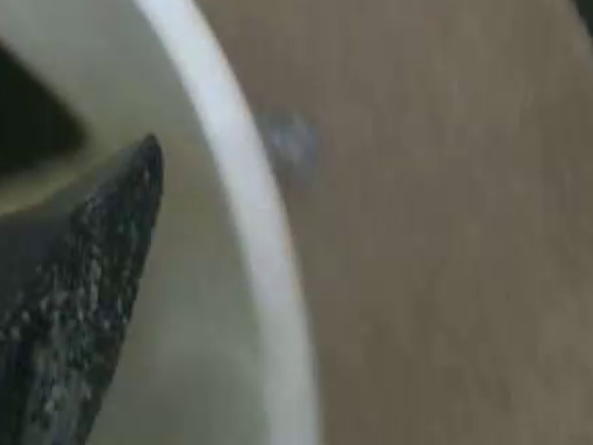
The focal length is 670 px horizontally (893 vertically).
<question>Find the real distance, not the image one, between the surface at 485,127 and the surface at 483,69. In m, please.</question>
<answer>0.029 meters</answer>
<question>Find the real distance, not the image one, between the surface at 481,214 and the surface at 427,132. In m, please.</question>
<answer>0.051 meters</answer>
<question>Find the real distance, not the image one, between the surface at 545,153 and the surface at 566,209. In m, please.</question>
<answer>0.028 meters</answer>
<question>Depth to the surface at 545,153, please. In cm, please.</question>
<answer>38.9 centimeters, roughly.</answer>
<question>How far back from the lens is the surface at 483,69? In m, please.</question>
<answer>I'd estimate 0.406 meters.</answer>
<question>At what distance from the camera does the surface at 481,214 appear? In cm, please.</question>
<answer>About 39.1 centimeters from the camera.</answer>
